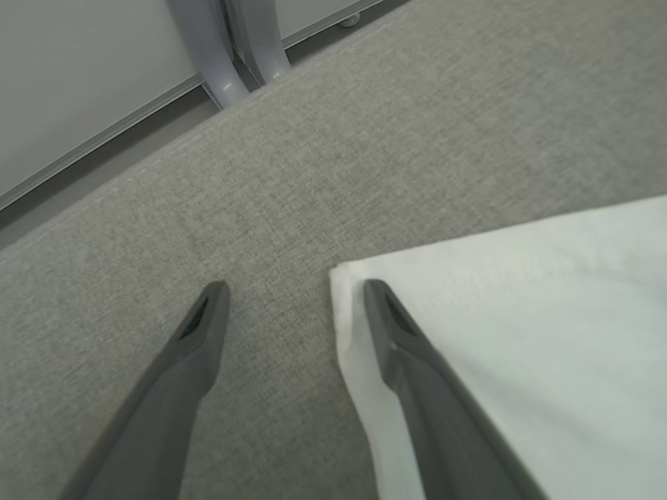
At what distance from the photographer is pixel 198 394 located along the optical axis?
72 mm

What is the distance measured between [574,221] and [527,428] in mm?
59

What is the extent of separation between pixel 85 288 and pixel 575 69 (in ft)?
0.571

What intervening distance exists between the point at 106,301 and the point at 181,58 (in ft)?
1.215

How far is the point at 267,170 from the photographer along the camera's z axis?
10.7 centimetres

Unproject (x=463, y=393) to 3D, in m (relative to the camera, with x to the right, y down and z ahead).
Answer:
(0.025, 0.028, 0.066)

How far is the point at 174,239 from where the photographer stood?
10.0 centimetres

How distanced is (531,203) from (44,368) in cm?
14.8

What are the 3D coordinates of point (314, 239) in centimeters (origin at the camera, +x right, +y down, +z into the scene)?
(-0.6, -0.3, 9.8)

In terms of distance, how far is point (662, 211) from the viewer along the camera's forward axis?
104 millimetres

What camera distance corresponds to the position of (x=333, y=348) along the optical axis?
0.290ft

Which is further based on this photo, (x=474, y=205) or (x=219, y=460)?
(x=474, y=205)

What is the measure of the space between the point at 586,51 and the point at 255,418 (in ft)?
0.523

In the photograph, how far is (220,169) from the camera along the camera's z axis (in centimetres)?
10.8

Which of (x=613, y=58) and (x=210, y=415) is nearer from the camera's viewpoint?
(x=210, y=415)

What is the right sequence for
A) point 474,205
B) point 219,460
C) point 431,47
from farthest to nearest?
point 431,47, point 474,205, point 219,460

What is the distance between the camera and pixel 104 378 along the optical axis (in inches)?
3.32

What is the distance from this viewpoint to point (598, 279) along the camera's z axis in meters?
0.096

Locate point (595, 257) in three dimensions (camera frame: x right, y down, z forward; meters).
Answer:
(0.073, 0.002, 0.098)

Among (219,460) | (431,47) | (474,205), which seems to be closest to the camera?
(219,460)

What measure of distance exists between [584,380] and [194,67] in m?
0.437

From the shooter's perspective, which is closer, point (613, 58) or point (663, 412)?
point (663, 412)

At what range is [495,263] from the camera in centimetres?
9.7
